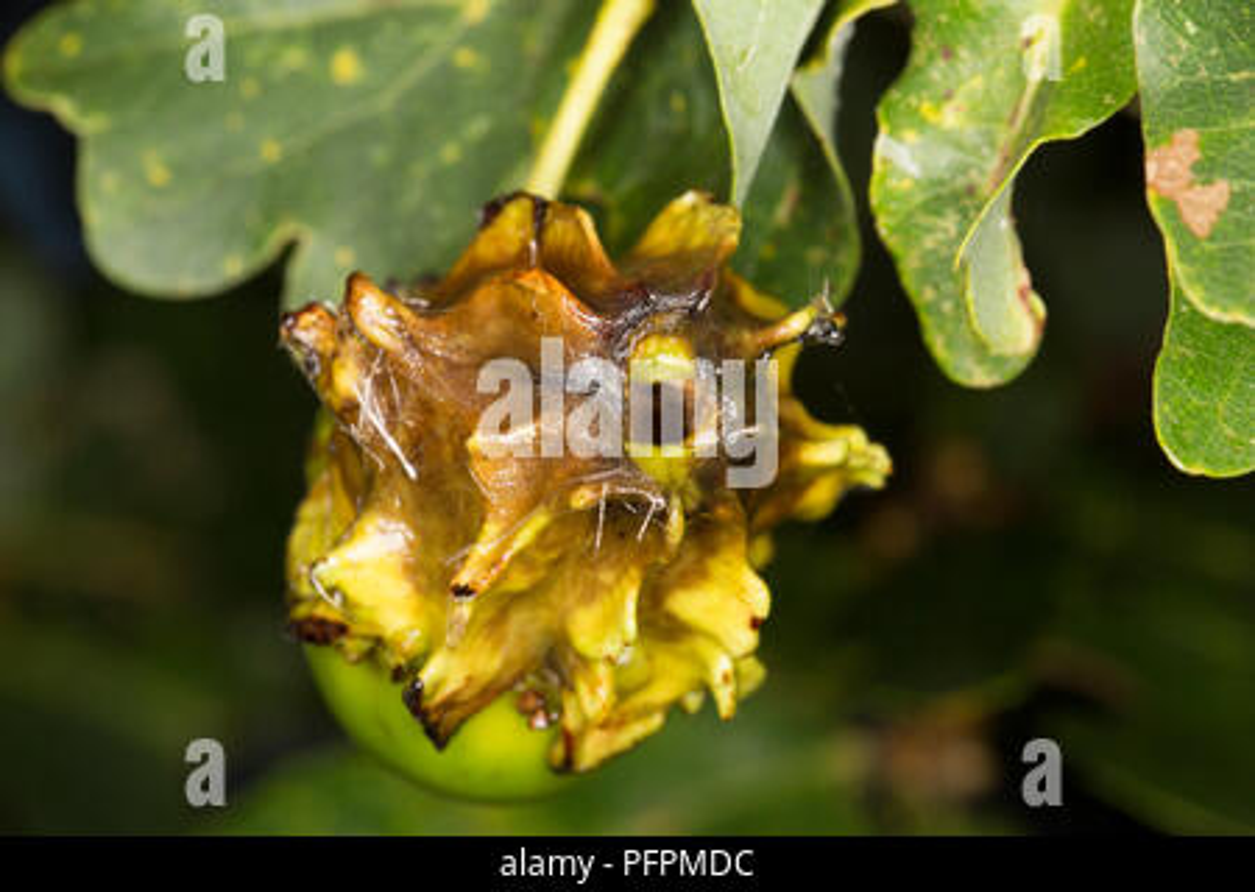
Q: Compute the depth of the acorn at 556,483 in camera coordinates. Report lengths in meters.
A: ~0.074 m
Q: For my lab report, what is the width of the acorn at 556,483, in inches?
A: ~0.8 in
